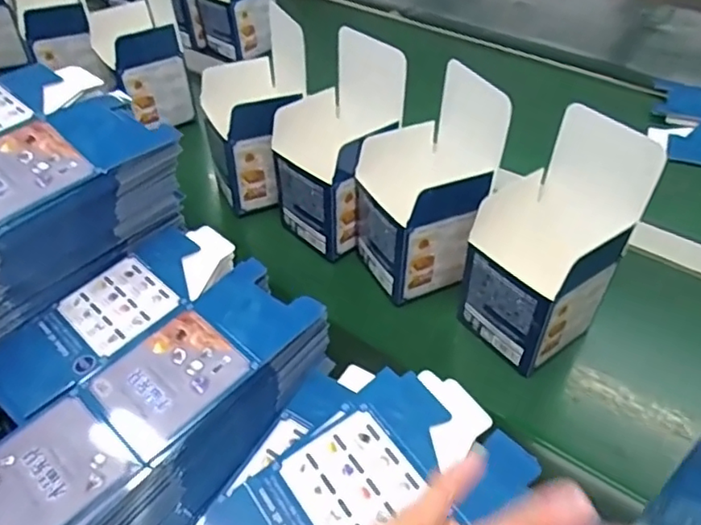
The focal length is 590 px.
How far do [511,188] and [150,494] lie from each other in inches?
12.85

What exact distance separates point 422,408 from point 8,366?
11.03 inches

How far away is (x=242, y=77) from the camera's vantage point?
0.597 m

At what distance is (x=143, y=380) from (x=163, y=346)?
2.6cm

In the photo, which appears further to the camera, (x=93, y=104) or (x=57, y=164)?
(x=93, y=104)

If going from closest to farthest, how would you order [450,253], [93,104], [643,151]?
[643,151]
[93,104]
[450,253]

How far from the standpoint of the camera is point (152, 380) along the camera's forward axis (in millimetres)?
384

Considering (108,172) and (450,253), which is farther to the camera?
(450,253)

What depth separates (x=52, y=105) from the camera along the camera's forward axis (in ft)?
1.496

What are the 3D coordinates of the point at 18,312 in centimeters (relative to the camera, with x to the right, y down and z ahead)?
(-23.5, 3.5, 42.0)

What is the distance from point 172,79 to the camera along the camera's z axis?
68.5 cm

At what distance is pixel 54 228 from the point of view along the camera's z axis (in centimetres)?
40.6

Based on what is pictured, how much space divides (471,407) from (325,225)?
230 millimetres

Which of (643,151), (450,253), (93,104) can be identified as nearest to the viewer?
(643,151)

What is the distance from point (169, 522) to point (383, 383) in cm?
16.0

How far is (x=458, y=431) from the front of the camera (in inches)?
14.48

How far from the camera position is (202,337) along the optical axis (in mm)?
401

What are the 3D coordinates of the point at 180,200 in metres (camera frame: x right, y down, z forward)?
(-0.139, -0.050, 0.483)

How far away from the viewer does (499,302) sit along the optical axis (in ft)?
1.514

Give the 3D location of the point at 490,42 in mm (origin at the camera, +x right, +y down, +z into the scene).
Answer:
(207, -326, 877)

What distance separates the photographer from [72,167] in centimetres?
41.5

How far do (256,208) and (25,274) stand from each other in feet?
0.815

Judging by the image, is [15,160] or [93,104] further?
[93,104]
